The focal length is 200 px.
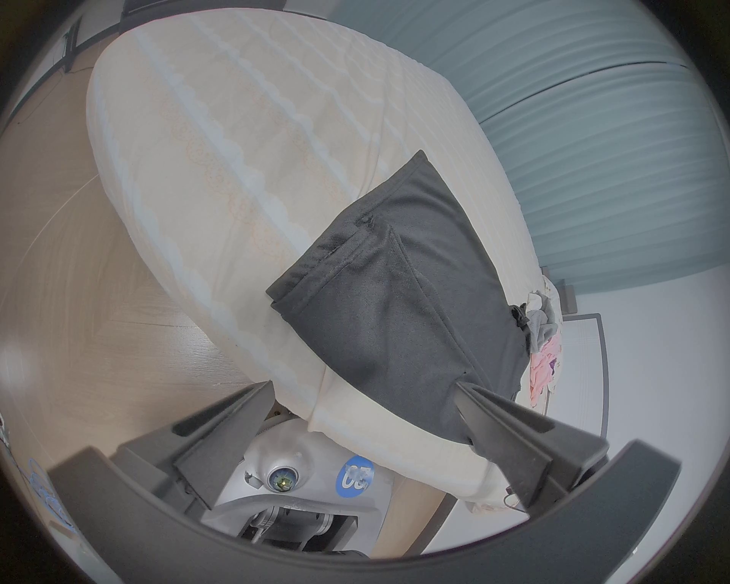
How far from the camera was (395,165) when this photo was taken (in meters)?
0.220

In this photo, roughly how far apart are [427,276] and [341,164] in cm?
14.7

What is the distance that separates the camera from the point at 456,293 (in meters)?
0.254

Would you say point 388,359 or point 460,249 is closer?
point 388,359

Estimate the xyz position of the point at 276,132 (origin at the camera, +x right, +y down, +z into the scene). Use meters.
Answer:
(-0.073, -0.132, 0.128)

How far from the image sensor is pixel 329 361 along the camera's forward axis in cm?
13.9

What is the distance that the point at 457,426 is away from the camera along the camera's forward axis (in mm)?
223

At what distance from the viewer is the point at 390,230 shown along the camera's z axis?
0.584 feet

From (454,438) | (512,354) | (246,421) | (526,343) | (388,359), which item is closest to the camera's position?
(246,421)

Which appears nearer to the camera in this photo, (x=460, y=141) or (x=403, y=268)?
(x=403, y=268)

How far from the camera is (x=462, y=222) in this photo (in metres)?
0.295

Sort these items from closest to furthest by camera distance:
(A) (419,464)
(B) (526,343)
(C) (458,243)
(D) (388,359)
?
(D) (388,359), (A) (419,464), (C) (458,243), (B) (526,343)

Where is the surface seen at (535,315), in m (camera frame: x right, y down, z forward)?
(0.595, 0.083, 0.555)

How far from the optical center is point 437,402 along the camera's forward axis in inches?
7.89

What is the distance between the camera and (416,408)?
0.182 m

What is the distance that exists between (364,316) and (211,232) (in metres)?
0.121

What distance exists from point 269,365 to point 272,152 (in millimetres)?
158

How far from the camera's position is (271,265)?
122 mm

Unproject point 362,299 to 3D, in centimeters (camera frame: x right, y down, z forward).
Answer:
(-0.2, 0.6, 15.5)

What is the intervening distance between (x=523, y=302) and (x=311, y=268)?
71.6 cm

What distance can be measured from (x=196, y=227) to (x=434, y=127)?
0.472m

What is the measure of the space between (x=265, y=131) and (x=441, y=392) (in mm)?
309

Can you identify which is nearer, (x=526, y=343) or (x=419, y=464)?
(x=419, y=464)
